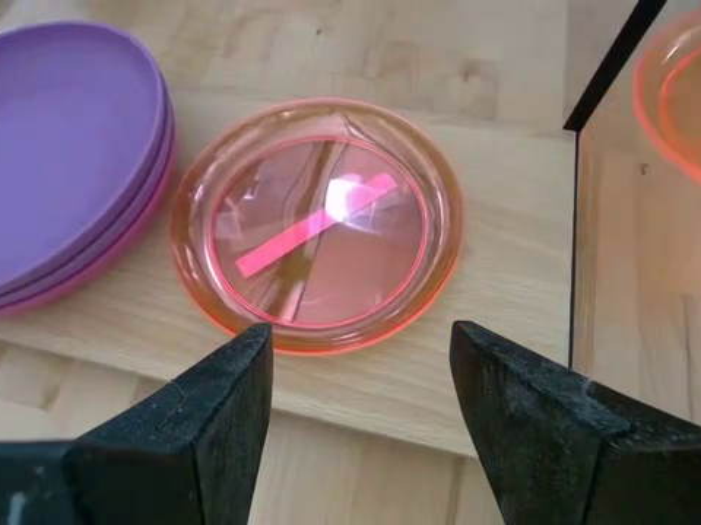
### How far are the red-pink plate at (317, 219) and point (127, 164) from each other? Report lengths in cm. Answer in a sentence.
I'd say 11.9 centimetres.

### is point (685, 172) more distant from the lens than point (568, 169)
Yes.

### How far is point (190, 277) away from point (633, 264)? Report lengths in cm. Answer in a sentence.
They're about 26.3 centimetres apart.

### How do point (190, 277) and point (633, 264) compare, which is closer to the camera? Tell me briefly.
Point (190, 277), by the look of it.

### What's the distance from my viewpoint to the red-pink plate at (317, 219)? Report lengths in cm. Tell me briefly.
About 26.7 centimetres.

